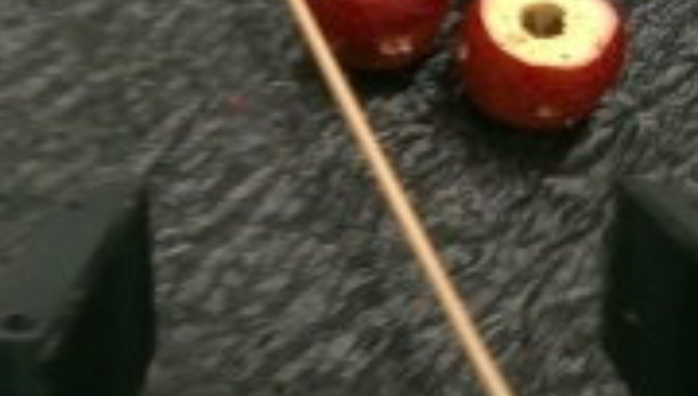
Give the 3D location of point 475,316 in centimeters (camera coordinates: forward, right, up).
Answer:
(14.5, 2.1, -2.0)

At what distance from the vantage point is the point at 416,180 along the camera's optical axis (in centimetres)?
15.9

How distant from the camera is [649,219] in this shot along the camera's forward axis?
3.55 inches

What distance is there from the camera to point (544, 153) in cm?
16.5

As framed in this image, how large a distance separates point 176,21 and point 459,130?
0.202ft

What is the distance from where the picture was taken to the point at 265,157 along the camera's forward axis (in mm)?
158

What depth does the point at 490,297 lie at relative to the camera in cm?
14.8

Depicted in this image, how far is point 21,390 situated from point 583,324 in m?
0.10

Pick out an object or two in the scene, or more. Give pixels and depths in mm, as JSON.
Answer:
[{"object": "dark round plate", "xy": [56, 75], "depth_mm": 158}, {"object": "wooden skewer", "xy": [385, 192], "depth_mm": 154}]

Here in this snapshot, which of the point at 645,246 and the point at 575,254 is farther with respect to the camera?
the point at 575,254

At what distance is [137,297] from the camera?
8.8 cm

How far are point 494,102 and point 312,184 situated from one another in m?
0.04

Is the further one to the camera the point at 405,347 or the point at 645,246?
the point at 405,347

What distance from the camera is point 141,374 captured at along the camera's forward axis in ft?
0.29

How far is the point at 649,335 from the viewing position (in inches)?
3.58

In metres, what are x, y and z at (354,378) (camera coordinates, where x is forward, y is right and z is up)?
(0.136, 0.001, -0.029)

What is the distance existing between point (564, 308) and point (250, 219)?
57 millimetres
